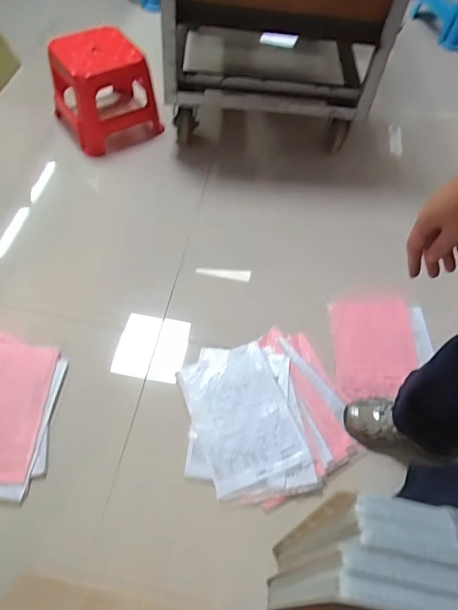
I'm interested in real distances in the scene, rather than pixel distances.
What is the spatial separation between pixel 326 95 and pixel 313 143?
0.631 ft

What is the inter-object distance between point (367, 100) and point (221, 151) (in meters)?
0.501

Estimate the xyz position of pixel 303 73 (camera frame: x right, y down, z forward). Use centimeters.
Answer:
(31.6, -97.8, 186.5)

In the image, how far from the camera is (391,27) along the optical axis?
115.8 cm

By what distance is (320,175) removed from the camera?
1647 mm

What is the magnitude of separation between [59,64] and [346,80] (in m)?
0.895

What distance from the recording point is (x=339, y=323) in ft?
3.684

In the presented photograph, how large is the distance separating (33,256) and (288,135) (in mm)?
1538

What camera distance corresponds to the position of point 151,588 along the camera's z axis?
81.5 cm

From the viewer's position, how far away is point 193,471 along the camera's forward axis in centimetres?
92.5

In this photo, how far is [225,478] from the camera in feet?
3.031

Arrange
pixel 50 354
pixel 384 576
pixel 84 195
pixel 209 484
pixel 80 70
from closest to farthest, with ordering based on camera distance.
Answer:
pixel 384 576, pixel 209 484, pixel 50 354, pixel 80 70, pixel 84 195

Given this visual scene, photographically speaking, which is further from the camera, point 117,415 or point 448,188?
point 117,415

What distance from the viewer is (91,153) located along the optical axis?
1.383 metres

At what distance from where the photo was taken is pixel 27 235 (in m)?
2.318

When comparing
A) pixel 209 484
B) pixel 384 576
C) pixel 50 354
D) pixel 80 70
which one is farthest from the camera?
pixel 80 70

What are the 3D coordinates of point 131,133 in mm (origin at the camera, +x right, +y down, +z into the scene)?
(-322, -566, 1450)

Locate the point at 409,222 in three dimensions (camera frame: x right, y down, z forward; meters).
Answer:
(0.646, -0.295, 1.577)

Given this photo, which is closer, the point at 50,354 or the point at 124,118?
the point at 50,354

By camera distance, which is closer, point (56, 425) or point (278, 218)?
point (56, 425)

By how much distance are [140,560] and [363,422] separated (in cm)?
53.7

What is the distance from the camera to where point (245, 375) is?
1039 mm

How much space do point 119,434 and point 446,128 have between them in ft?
5.319
